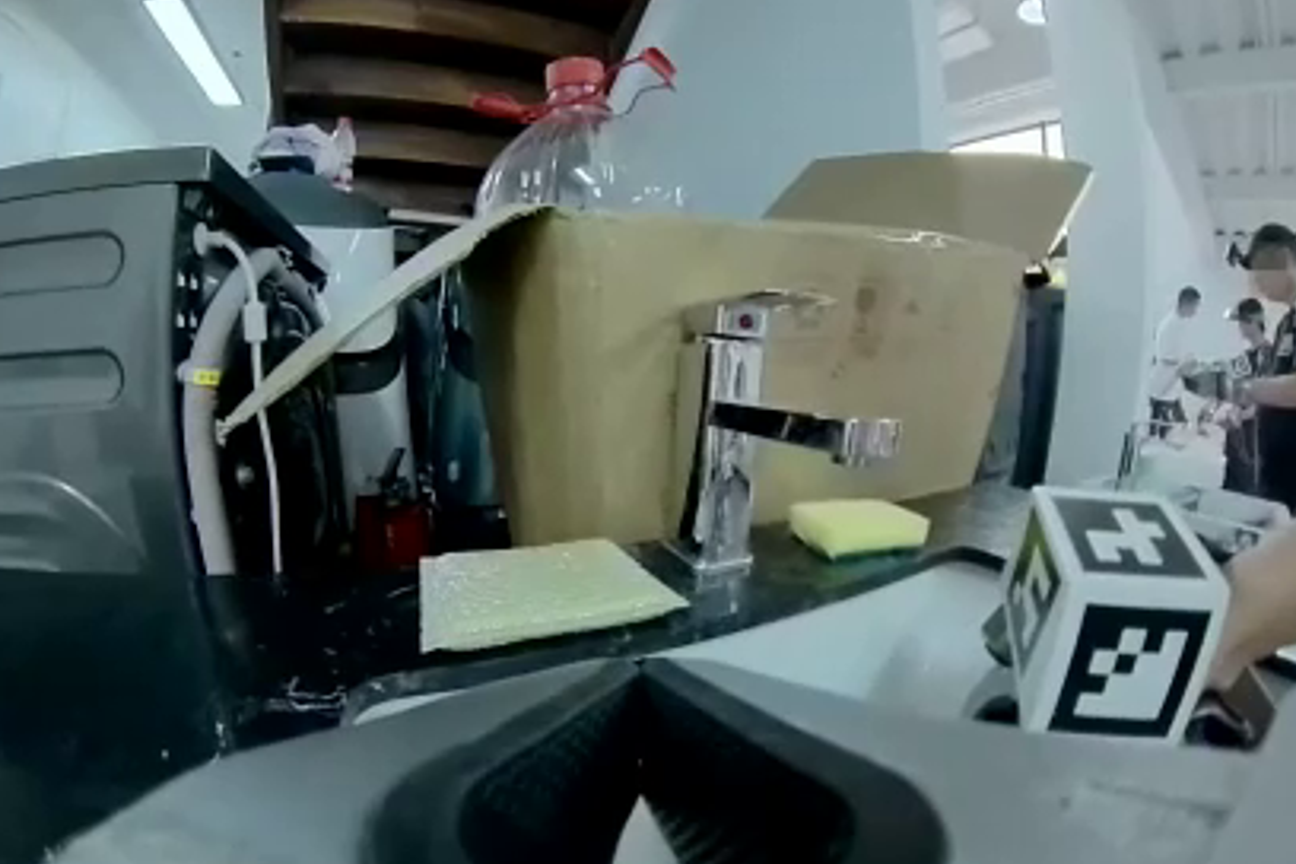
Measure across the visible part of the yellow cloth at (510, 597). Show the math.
Actual size ≈ 12.7 cm
Edge pixels: (419, 607), (662, 582)
Size in the image = √((662 - 419)² + (607 - 582)²) = 244 px
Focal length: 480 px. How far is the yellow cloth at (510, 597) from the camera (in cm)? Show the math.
Depth = focal length × actual size / size in the image = 480 × 12.7 / 244 = 25.0 cm
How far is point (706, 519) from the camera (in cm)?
29.6
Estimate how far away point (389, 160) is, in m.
1.693
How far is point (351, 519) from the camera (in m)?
0.870
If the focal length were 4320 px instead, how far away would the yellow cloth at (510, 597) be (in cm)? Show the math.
Depth = focal length × actual size / size in the image = 4320 × 12.7 / 244 = 224.9 cm
